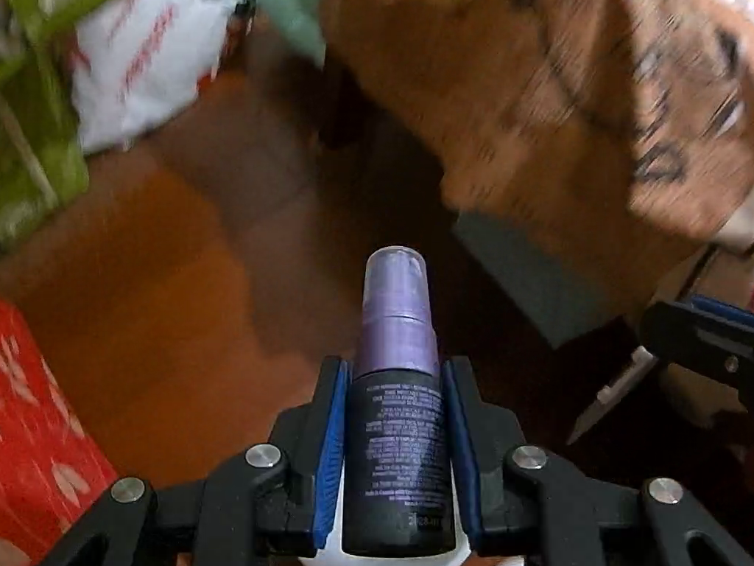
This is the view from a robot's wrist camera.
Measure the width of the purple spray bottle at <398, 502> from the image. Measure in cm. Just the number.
2.3
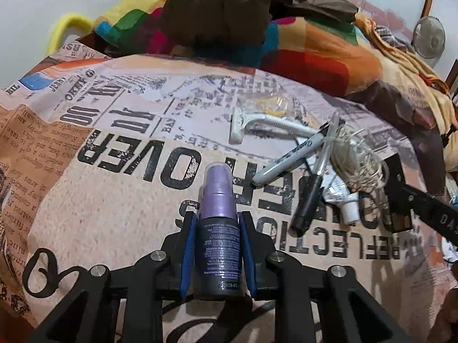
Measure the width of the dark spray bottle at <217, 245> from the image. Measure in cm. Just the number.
2.3
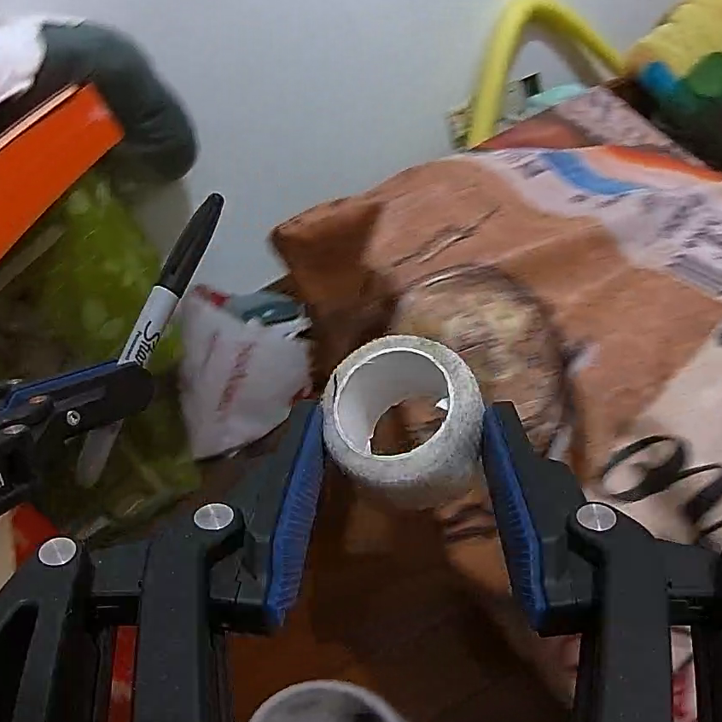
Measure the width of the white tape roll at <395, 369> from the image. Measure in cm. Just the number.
3.5
